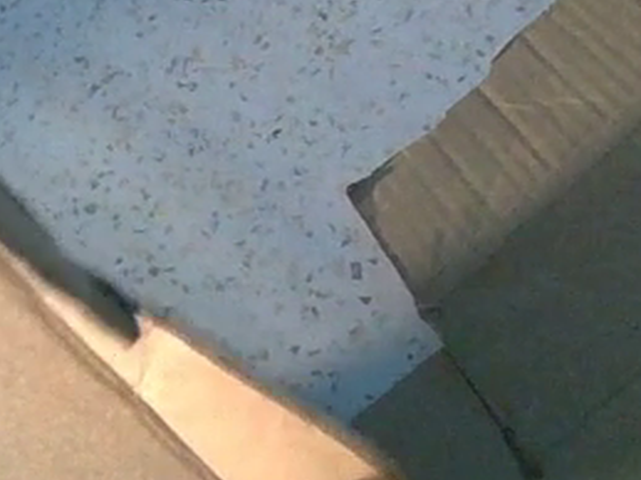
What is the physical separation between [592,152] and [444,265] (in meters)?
0.042

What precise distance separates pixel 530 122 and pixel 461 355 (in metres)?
0.056

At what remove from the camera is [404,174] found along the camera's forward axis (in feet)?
0.784

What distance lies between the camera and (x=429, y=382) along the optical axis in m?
0.229

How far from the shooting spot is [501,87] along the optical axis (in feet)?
0.766

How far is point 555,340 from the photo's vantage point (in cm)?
21.3

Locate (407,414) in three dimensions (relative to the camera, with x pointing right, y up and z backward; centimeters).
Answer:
(2.1, -4.1, -23.0)

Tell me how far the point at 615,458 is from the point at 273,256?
98mm

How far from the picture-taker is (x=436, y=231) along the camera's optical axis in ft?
0.740

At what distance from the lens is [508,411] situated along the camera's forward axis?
0.217 m

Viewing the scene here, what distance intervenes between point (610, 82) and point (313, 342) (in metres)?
0.095

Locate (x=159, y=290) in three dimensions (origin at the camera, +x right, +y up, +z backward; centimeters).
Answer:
(-4.3, -1.4, -26.4)

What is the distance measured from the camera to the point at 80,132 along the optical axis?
0.285m

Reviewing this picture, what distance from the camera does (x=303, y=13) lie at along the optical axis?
10.37 inches

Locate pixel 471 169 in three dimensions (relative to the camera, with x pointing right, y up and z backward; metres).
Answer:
(0.036, 0.017, -0.227)

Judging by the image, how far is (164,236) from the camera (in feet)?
0.876

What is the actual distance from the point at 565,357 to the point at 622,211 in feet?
0.112
